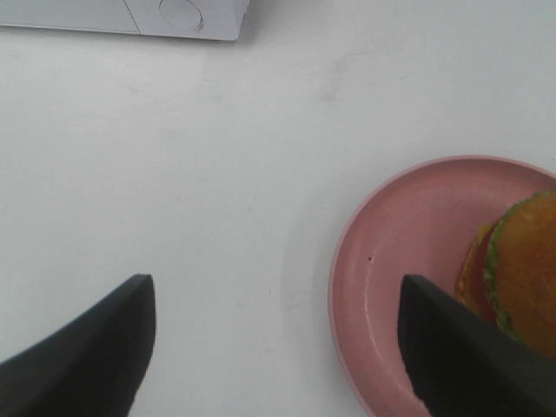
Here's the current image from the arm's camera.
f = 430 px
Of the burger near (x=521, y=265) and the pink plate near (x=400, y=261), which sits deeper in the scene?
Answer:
pink plate
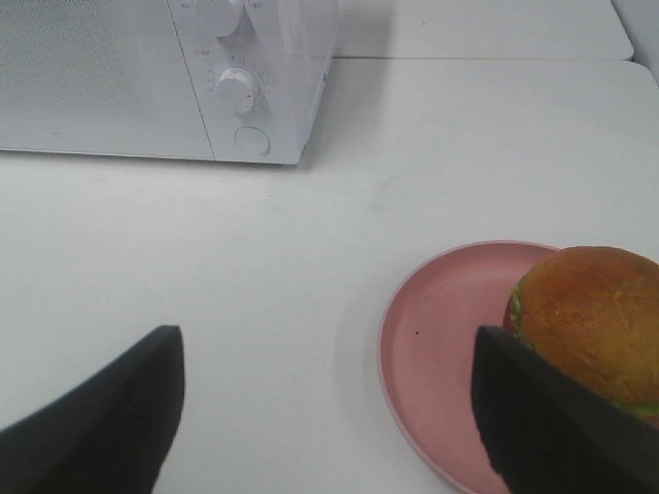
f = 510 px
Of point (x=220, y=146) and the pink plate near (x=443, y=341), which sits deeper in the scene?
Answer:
point (x=220, y=146)
